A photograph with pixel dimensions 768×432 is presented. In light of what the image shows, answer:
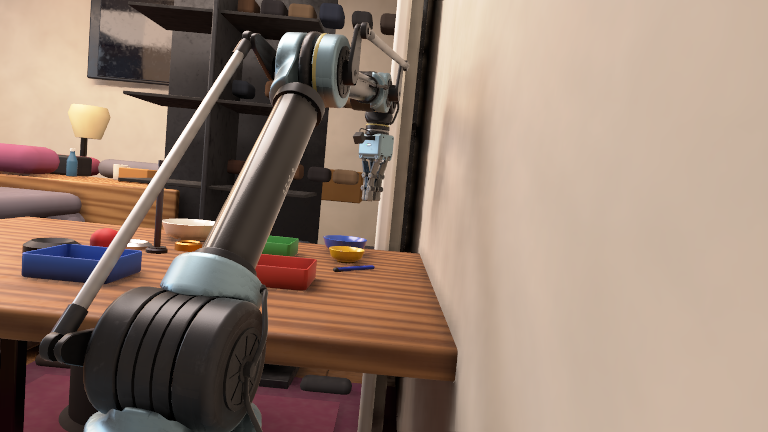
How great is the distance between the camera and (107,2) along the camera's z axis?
4188 mm

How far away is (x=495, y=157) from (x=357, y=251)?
2.940ft

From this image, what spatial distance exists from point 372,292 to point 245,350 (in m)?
0.578

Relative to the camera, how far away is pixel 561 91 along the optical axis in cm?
38.9

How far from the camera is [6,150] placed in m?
2.857

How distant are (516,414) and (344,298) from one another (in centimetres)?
61.1

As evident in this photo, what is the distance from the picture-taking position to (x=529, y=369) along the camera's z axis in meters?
0.403

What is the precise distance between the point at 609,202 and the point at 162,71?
14.913 feet

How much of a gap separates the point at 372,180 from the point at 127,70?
3712 millimetres

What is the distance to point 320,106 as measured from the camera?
76.3 cm

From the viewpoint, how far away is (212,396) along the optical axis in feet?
1.525

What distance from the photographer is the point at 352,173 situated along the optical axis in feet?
8.331

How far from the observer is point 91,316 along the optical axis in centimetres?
76.0

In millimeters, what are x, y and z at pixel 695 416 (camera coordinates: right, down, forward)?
(117, 75, 193)

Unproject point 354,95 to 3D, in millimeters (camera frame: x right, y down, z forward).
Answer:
(-60, -243, 1038)

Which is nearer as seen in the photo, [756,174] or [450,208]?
[756,174]

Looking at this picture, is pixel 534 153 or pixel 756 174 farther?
pixel 534 153

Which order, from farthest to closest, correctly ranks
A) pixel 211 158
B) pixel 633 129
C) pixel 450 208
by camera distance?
1. pixel 211 158
2. pixel 450 208
3. pixel 633 129

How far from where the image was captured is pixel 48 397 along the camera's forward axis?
2050mm

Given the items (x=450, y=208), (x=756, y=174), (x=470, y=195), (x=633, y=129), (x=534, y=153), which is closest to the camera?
(x=756, y=174)

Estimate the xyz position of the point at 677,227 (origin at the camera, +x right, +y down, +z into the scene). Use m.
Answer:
(0.124, 0.005, 0.217)

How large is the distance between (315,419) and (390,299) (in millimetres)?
1261

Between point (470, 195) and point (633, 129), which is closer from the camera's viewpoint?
point (633, 129)
